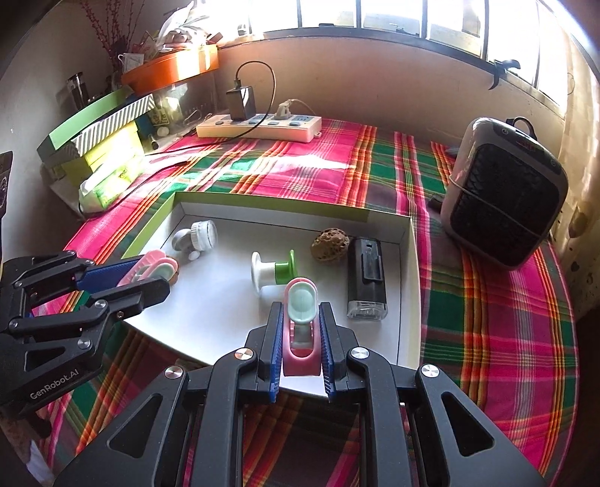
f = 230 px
the point at [343, 206]/the point at [122, 194] farther from lens: point at [122, 194]
the point at [415, 358]/the point at [271, 71] farther from lens: point at [271, 71]
the point at [276, 274]/the point at [379, 96] farther from lens: point at [379, 96]
